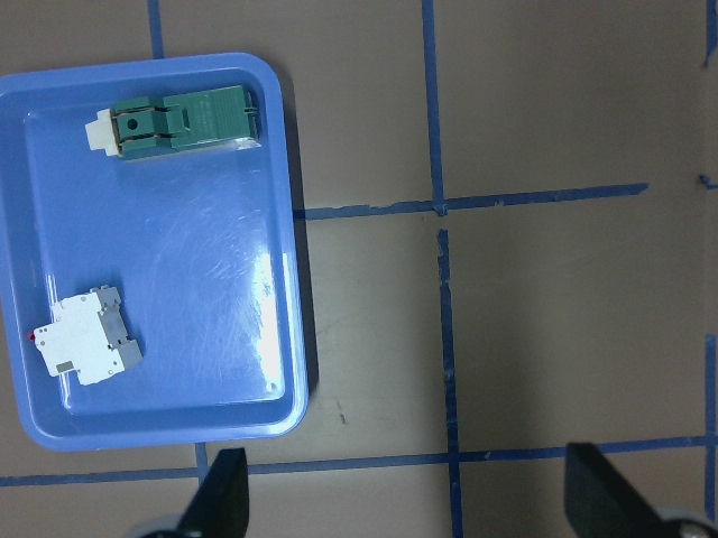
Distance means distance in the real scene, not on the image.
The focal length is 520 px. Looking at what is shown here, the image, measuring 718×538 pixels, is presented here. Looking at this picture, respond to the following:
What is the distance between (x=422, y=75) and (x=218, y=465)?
0.41m

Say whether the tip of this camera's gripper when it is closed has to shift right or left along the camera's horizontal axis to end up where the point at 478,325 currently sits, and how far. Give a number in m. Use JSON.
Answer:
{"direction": "right", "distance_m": 0.094}

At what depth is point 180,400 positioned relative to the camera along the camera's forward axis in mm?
494

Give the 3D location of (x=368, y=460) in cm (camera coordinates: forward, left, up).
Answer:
(49.3, -0.4, -18.3)

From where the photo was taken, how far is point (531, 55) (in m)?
0.46

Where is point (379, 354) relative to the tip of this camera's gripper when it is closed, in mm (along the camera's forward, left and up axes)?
(325, -3, -23)

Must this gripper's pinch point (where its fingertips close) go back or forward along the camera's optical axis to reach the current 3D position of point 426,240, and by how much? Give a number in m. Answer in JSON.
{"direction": "forward", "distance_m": 0.314}

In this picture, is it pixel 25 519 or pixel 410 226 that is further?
pixel 25 519

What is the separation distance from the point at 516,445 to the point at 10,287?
1.602ft

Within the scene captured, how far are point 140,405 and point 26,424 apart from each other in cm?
9.4

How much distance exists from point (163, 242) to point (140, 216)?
0.102ft

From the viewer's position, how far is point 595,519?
4.96 inches

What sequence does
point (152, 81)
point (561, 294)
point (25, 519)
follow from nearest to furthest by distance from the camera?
point (152, 81), point (561, 294), point (25, 519)

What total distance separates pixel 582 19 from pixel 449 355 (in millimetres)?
322

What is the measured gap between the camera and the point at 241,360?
48.8 cm

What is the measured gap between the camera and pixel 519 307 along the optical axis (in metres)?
0.48

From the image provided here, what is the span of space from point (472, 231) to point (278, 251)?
0.18 metres

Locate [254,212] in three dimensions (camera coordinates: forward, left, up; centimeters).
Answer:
(47.3, 10.0, 5.1)

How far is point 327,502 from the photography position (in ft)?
1.64

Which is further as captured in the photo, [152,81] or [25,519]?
[25,519]

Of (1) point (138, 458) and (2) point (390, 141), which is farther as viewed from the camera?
(1) point (138, 458)

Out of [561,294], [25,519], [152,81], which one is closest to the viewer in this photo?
[152,81]

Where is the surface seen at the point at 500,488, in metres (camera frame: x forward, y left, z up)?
(0.493, -0.130, -0.210)

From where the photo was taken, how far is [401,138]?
0.47 m

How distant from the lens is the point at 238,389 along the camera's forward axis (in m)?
0.49

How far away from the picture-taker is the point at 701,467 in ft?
1.60

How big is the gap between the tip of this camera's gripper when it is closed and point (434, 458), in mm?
357
